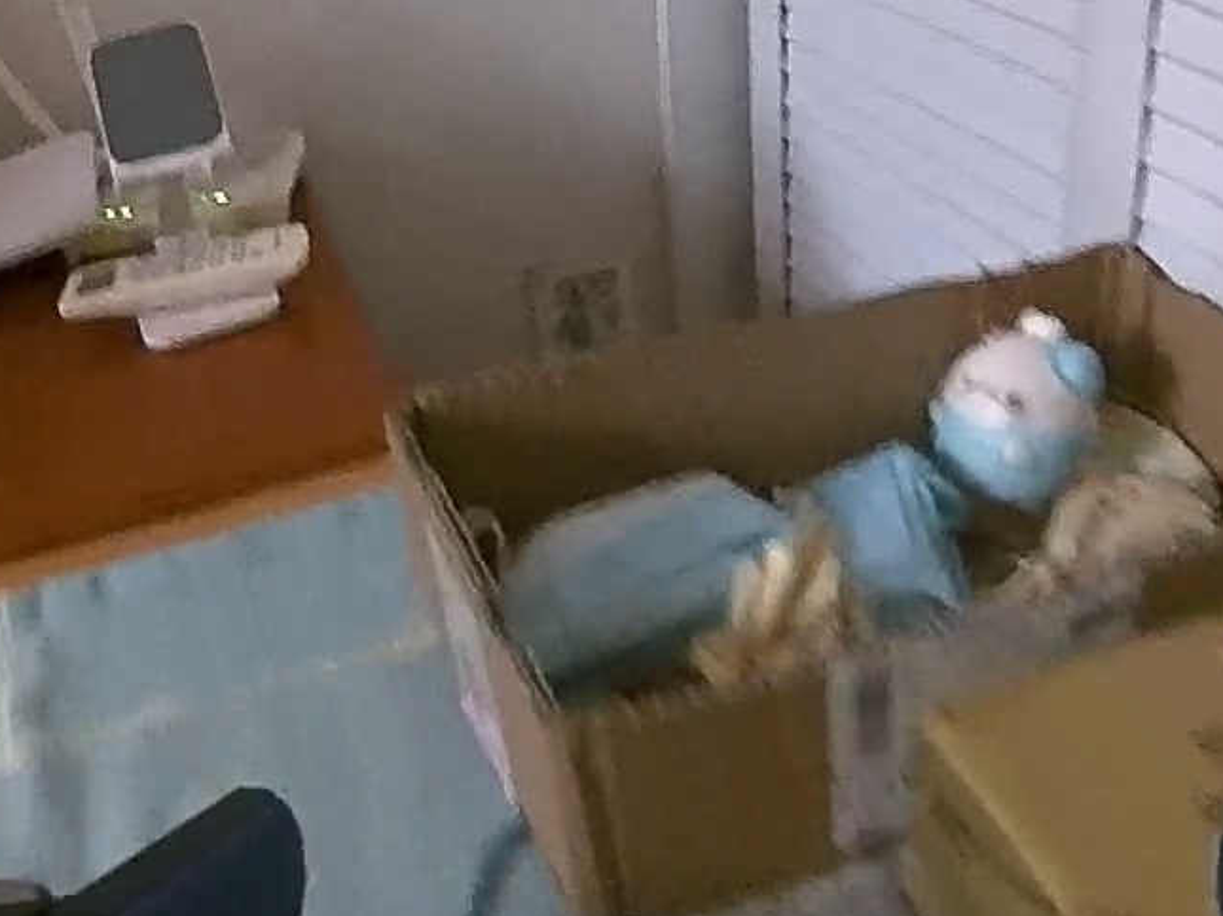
The photo shows the cardboard box at (687,801), relative to the blue-and-white plush toy, on the left.
For the blue-and-white plush toy versus the cardboard box at (687,801) in the camera frame, the vertical direction is up.
